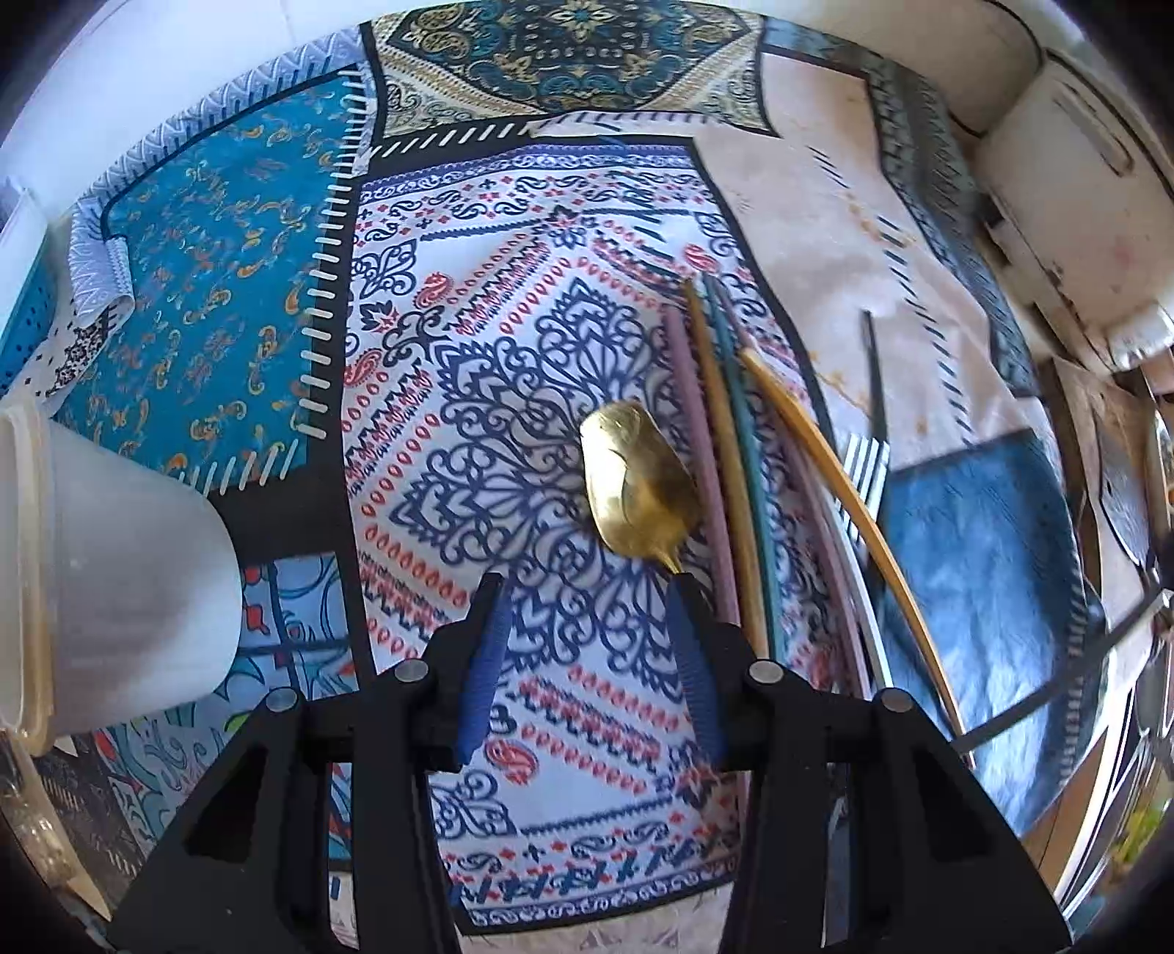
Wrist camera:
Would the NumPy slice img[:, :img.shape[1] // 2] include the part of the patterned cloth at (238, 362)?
Yes.
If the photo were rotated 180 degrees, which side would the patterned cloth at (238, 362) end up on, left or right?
Right.
